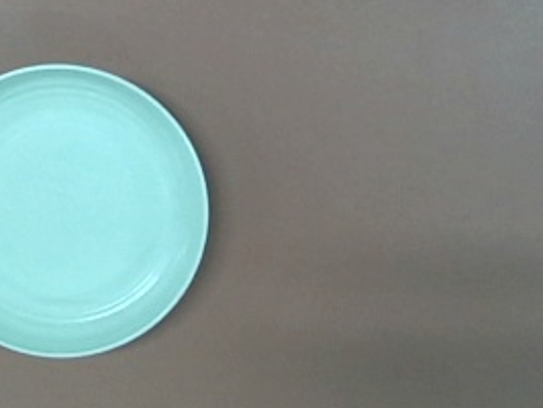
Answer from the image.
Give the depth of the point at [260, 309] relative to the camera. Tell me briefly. The point at [260, 309] sits about 56.9cm away.
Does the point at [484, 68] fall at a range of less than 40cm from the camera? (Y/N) N
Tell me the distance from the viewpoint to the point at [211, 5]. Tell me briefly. It's roughly 52.7cm from the lens.
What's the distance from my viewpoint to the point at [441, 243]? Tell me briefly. I'd say 57.9cm.
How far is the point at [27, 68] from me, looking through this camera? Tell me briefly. Around 49.1cm.
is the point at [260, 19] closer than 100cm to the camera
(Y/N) Y
